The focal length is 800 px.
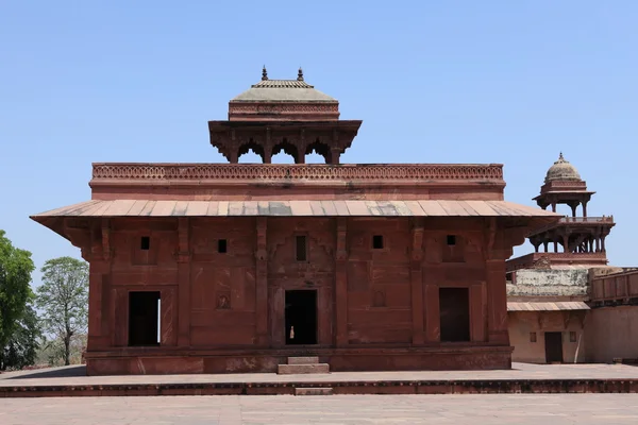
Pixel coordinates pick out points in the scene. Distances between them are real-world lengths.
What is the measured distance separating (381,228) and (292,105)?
6.68 meters

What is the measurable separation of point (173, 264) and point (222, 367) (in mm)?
3105

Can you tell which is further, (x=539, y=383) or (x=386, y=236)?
(x=386, y=236)

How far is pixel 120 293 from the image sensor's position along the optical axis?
21.6 metres

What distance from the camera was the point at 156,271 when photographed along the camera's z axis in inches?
859

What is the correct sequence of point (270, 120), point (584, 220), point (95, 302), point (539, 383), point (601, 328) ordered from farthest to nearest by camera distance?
point (584, 220)
point (601, 328)
point (270, 120)
point (95, 302)
point (539, 383)

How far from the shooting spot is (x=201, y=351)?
2142 cm

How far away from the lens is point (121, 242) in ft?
71.7

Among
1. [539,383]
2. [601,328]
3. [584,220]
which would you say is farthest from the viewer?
[584,220]

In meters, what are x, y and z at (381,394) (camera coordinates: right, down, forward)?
(1.30, 3.82, 16.75)

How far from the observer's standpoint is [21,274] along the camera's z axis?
3731 cm

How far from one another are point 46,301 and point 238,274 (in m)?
35.0

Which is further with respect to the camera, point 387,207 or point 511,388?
point 387,207

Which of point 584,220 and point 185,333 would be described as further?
point 584,220

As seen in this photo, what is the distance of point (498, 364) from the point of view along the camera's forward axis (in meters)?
22.0

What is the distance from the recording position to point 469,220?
2266 centimetres

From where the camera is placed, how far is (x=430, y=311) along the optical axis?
73.0 ft

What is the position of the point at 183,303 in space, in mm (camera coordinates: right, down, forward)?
(-3676, 2465, 21688)

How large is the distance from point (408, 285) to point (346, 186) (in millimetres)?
3311

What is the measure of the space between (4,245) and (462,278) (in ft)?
78.4

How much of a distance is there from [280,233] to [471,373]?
641 cm

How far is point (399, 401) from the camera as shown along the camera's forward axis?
1520cm

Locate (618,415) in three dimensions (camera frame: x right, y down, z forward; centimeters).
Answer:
(457, 311, 1221)
